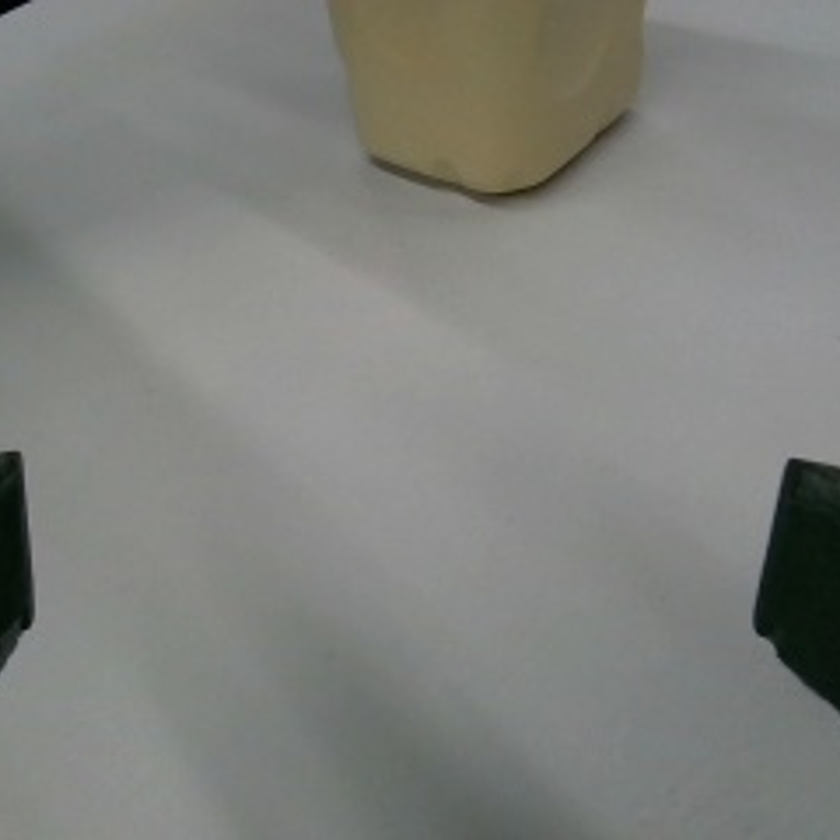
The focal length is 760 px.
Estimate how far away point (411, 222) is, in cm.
25.9
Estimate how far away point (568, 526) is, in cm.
17.4
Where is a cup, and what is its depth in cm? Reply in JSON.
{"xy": [488, 85], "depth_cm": 22.2}
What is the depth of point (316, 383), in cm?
22.2
